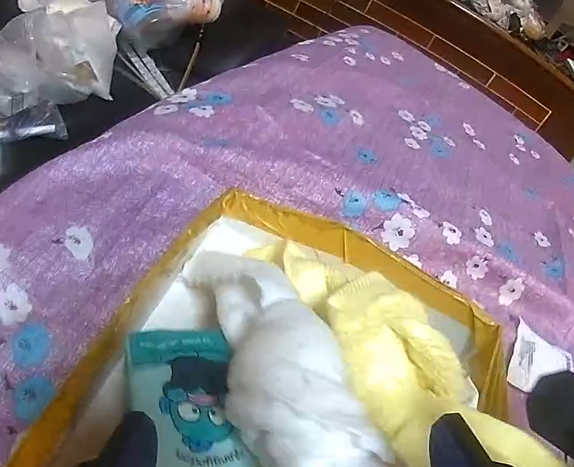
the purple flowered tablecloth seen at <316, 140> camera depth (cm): 39.1
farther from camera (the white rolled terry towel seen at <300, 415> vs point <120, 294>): point <120, 294>
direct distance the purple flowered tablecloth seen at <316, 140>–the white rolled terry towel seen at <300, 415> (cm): 29.8
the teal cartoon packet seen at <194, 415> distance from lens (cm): 14.9
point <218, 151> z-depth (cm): 30.3
